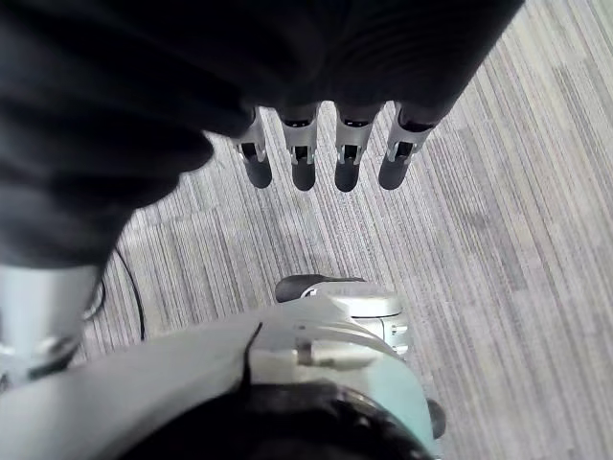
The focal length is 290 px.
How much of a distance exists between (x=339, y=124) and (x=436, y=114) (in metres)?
0.048

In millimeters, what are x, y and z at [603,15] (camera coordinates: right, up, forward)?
(709, 527, 642)

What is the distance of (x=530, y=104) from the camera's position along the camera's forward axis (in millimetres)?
633

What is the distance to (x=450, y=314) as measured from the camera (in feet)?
1.958

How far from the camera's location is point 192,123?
61 mm

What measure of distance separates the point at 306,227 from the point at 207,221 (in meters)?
0.217

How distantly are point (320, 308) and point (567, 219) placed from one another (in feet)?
2.304

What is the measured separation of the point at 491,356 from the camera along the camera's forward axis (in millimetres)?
587

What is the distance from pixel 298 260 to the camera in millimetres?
616

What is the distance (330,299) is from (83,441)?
6.81 inches

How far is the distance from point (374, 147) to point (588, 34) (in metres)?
0.568

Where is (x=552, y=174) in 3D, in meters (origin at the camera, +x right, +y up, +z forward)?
(0.538, 0.142, 0.619)

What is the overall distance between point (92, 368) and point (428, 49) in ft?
0.435

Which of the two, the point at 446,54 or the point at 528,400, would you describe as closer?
the point at 446,54

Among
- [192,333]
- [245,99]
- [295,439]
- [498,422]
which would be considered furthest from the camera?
[498,422]

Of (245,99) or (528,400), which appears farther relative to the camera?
(528,400)

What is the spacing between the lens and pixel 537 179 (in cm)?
61.9

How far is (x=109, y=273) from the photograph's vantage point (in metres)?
0.624

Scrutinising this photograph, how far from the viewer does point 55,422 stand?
0.243ft

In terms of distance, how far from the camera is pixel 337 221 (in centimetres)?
62.2

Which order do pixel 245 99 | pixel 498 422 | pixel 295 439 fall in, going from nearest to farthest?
pixel 245 99 < pixel 295 439 < pixel 498 422

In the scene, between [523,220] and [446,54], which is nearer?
[446,54]

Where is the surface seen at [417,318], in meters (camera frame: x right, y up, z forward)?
(0.241, -0.158, 0.597)
